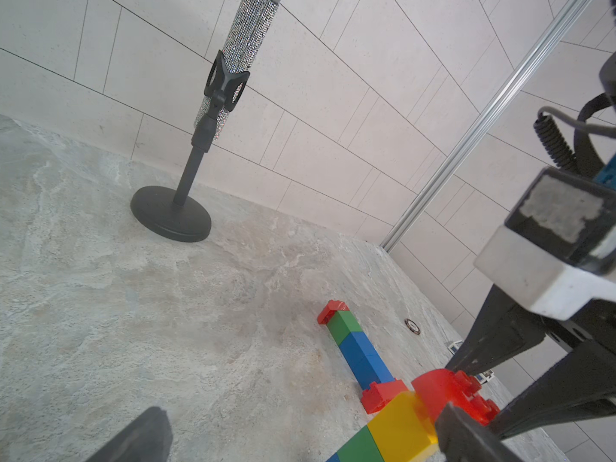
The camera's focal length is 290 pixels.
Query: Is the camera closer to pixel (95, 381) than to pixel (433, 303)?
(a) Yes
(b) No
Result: (a) Yes
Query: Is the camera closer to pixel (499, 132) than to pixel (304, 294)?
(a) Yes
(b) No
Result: (b) No
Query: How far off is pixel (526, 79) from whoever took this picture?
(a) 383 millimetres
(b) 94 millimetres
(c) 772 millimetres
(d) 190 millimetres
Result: (c) 772 millimetres
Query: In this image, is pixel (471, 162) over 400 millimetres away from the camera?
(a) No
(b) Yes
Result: (b) Yes
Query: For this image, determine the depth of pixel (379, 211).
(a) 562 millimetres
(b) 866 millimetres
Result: (b) 866 millimetres
